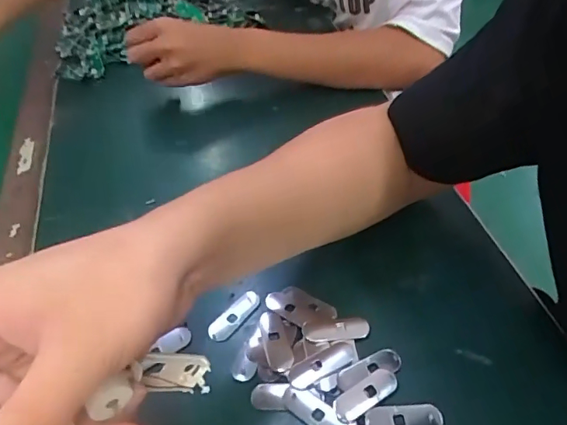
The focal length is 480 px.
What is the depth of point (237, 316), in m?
0.381
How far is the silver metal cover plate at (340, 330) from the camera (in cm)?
37.0
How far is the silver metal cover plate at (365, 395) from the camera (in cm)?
33.3
